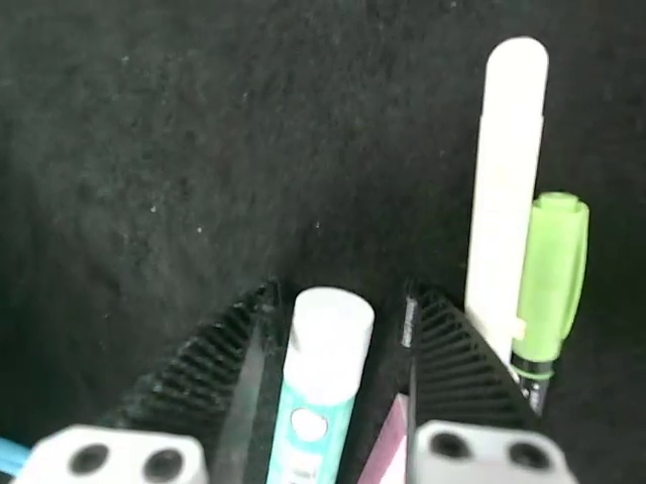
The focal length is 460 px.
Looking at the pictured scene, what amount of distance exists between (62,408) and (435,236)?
12.3cm

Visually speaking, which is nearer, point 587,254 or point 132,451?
point 132,451

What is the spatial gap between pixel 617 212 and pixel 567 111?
0.028m

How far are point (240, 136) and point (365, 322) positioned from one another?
0.055 m

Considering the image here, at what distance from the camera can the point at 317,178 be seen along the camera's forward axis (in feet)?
0.365

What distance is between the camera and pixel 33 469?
0.227 feet

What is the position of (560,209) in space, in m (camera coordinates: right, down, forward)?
(0.054, -0.006, 0.103)

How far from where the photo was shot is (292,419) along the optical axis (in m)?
0.122

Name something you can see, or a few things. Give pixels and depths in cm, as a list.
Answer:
- tube (323, 383): 11.5 cm
- white pen (510, 182): 10.1 cm

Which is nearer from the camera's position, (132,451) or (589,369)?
(132,451)

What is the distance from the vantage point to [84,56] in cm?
10.4

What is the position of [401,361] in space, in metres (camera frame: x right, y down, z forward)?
(0.023, 0.035, 0.128)

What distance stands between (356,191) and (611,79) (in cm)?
6.0

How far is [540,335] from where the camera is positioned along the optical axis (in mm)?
112

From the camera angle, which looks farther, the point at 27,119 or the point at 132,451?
the point at 27,119

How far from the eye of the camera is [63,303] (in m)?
0.128

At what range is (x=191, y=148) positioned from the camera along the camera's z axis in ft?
0.362

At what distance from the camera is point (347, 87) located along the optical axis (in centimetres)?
10.3
